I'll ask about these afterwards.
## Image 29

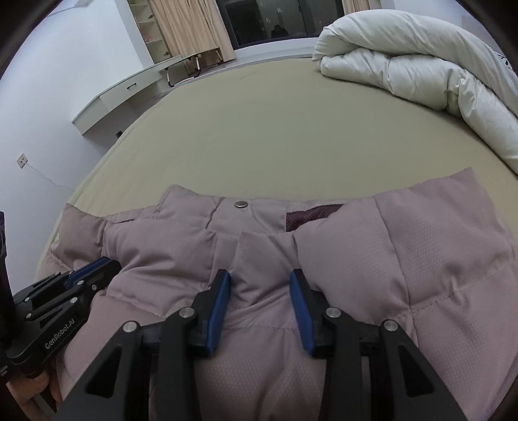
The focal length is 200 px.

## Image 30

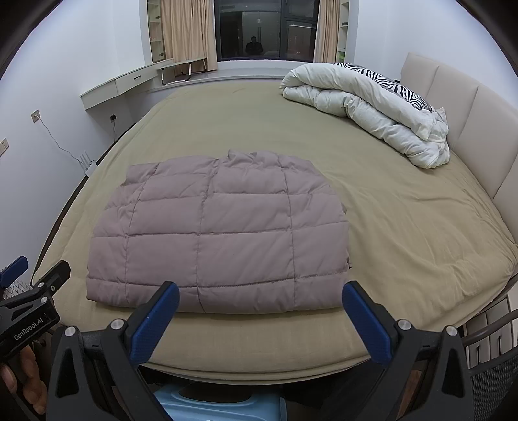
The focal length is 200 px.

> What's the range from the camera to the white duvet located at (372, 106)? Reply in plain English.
From the lens, the white duvet located at (372, 106) is about 781 millimetres away.
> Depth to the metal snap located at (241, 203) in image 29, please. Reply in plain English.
Seen from the camera, the metal snap located at (241, 203) in image 29 lies at a depth of 172 millimetres.
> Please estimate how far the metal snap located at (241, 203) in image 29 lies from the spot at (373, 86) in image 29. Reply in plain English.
distance from the metal snap located at (241, 203) in image 29 to the spot at (373, 86) in image 29 is roughly 561 millimetres
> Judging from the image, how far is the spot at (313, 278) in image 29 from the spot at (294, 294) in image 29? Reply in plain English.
distance from the spot at (313, 278) in image 29 to the spot at (294, 294) in image 29 is roughly 16 millimetres
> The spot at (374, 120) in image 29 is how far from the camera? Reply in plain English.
The estimated depth of the spot at (374, 120) in image 29 from the camera is 287 millimetres.
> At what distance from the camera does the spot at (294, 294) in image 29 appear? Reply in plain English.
The spot at (294, 294) in image 29 is at a depth of 98 millimetres.
